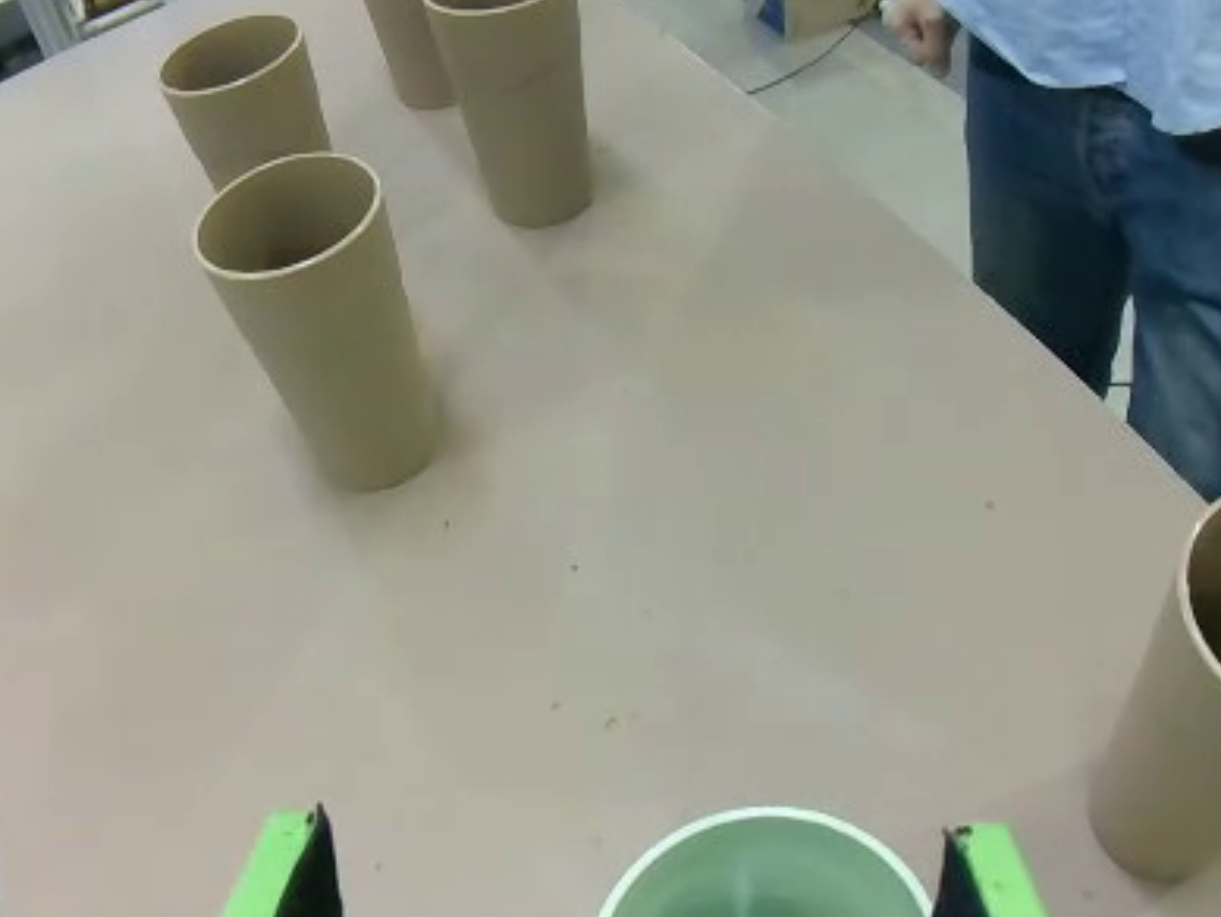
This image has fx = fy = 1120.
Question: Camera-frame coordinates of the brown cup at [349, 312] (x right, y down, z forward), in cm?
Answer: (-9.0, -7.5, 47.9)

